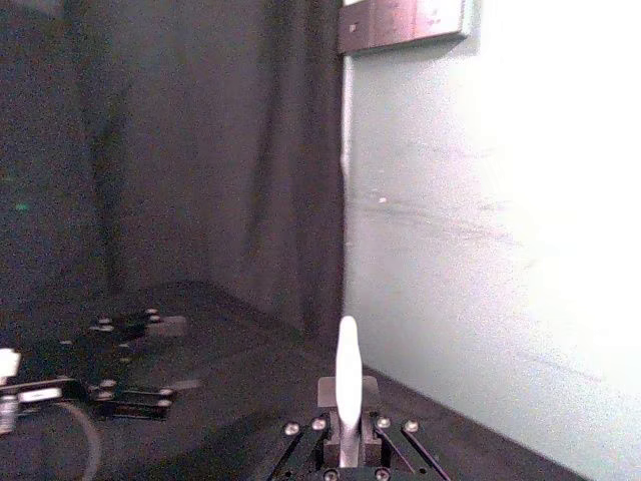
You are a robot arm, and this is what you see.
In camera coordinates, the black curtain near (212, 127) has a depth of 77.9 cm.
